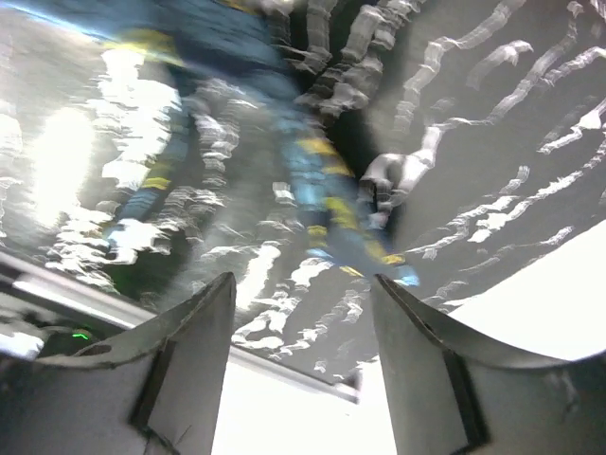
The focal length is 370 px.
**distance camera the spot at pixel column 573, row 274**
0.256 meters

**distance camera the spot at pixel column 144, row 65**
0.191 meters

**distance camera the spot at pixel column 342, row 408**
0.439 meters

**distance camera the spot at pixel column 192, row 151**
0.223 meters

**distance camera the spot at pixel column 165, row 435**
0.076 meters

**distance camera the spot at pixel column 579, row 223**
0.226 meters

